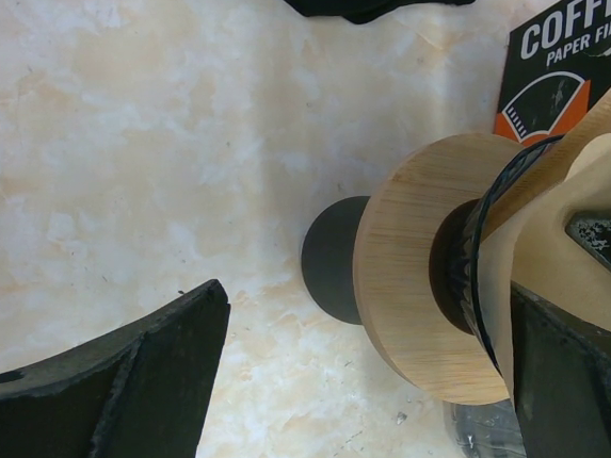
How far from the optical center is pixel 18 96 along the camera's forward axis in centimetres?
28.0

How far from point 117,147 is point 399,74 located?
205mm

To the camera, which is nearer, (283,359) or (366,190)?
(283,359)

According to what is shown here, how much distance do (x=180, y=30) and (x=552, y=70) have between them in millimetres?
261

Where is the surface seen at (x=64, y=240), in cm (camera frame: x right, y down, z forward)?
(-13.8, 0.7, 28.3)

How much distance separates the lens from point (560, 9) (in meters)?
0.324

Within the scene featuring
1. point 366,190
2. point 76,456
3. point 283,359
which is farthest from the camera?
point 366,190

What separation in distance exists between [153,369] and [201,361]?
0.093 feet

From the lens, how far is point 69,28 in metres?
0.289

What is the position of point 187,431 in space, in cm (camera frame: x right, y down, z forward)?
(-2.9, 5.1, 11.8)

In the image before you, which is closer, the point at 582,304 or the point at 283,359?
the point at 582,304

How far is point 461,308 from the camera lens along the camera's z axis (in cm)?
18.0

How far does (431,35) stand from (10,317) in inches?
13.49

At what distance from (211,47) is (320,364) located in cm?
22.6

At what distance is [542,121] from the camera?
31.6 centimetres

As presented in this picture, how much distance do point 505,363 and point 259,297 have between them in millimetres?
204

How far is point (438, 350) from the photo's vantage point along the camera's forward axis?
7.35 inches

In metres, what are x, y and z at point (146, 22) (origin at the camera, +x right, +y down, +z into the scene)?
(-0.098, -0.129, 0.300)

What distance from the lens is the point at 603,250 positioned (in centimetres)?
16.1

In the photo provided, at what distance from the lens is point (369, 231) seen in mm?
180

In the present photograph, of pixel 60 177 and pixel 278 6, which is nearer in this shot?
pixel 60 177

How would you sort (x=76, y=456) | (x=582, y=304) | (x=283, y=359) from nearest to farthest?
(x=76, y=456), (x=582, y=304), (x=283, y=359)

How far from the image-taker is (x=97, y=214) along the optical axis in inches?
11.36
